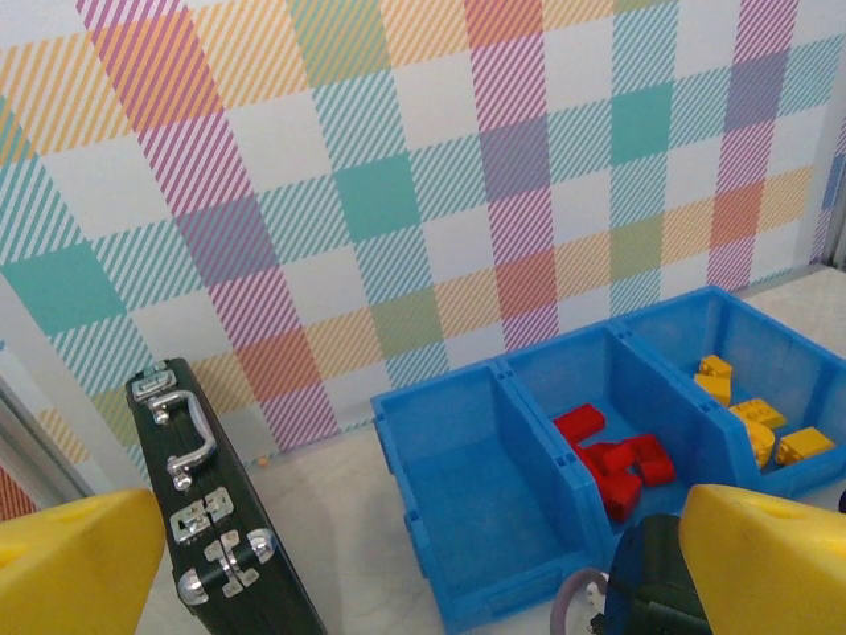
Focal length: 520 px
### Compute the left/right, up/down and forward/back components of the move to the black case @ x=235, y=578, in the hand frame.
left: 11.6 cm, down: 22.4 cm, forward: 15.8 cm

